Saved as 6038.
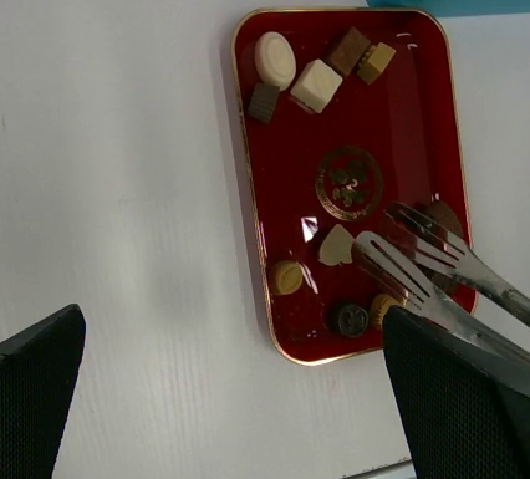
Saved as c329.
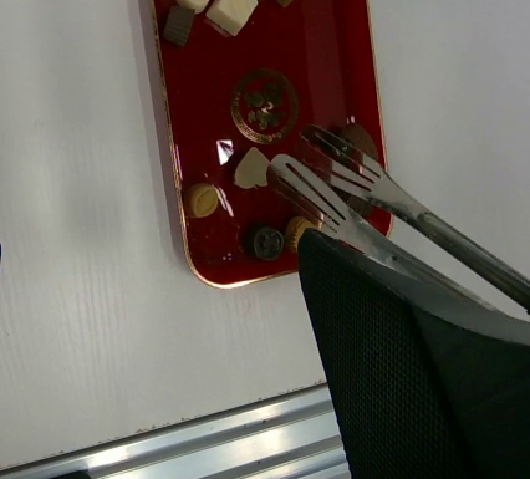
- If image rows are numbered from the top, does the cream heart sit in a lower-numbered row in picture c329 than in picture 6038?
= yes
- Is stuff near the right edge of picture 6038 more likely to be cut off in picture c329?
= no
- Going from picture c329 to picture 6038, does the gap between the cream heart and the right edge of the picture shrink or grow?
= shrink
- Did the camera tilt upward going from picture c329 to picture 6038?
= yes
